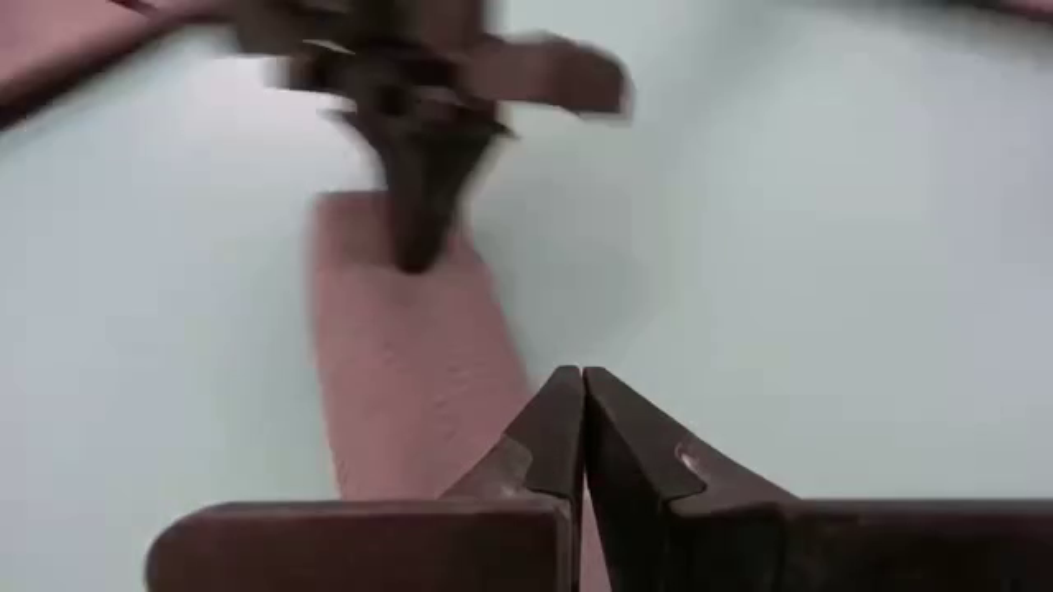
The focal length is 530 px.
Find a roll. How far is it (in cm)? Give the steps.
Position in the image: (403, 370)
Edges: (316, 356), (508, 327)
Span in the image = sqrt((508 - 316)^2 + (356 - 327)^2) = 194 px
Physical span: about 8.8 cm
Distance from the camera = focal length * physical span / span in the image = 530 * 8.8 / 194 = 24.0 cm
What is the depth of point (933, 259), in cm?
28.8
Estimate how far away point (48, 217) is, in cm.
31.0
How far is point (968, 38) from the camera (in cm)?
40.2
